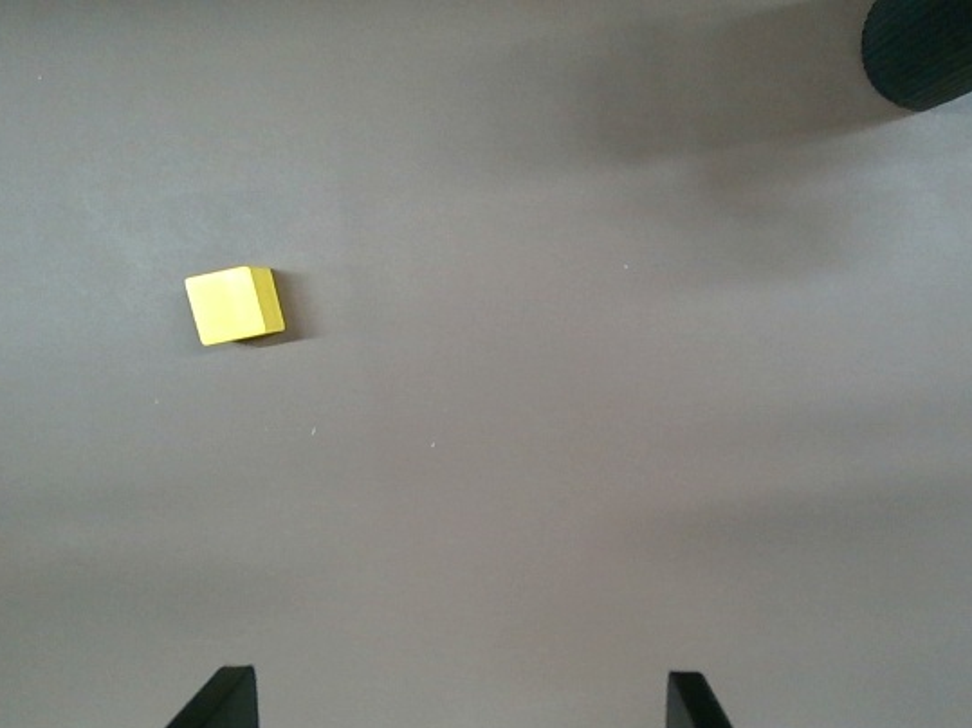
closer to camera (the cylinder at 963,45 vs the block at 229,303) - the cylinder
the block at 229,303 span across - 6 cm
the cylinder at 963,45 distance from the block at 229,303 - 49 cm
